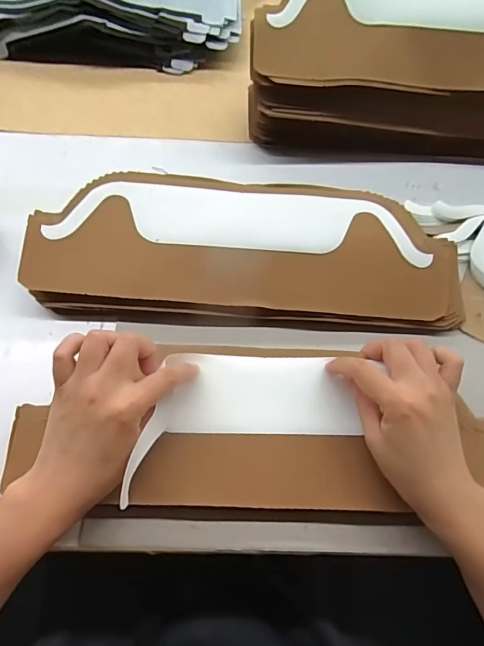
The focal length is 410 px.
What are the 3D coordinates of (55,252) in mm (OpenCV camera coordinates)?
(-183, -69, 404)

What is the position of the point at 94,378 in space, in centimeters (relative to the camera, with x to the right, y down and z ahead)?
(-10.8, 4.0, 30.1)

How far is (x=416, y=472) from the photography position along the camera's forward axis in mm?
296

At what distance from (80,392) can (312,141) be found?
39.0cm

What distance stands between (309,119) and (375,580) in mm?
550

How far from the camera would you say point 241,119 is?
0.530 metres

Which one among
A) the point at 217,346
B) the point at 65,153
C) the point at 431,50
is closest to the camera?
the point at 217,346

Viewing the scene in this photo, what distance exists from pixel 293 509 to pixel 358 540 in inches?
2.30

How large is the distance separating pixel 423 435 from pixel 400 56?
0.413 meters

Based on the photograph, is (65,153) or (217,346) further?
(65,153)

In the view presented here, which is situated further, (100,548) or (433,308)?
(433,308)

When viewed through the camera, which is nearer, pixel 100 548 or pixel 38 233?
pixel 100 548

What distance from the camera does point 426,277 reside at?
40.8 centimetres

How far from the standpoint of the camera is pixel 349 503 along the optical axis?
32.8 cm

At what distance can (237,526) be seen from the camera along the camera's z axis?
0.339 metres

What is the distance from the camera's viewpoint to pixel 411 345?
332mm

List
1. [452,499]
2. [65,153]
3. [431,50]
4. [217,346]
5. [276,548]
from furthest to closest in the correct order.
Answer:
[65,153], [431,50], [217,346], [276,548], [452,499]

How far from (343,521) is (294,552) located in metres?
0.047

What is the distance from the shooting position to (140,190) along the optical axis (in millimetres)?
425

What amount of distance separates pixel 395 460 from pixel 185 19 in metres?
0.590

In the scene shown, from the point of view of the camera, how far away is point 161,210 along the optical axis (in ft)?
1.373

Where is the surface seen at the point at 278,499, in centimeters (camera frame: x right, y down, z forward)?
(3.0, 14.3, 33.4)

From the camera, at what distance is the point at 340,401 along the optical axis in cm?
35.5
